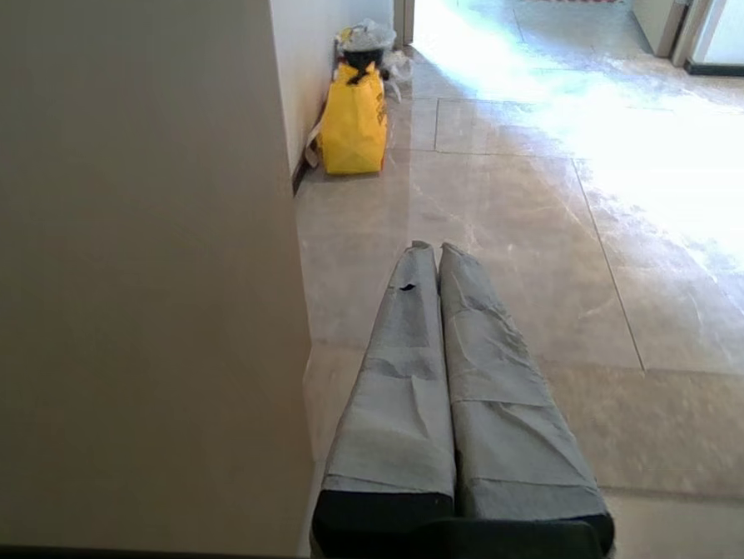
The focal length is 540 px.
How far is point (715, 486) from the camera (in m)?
0.830
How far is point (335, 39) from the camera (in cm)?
192.3
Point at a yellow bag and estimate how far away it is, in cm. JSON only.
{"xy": [355, 107], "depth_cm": 139.8}
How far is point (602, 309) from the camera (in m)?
1.131
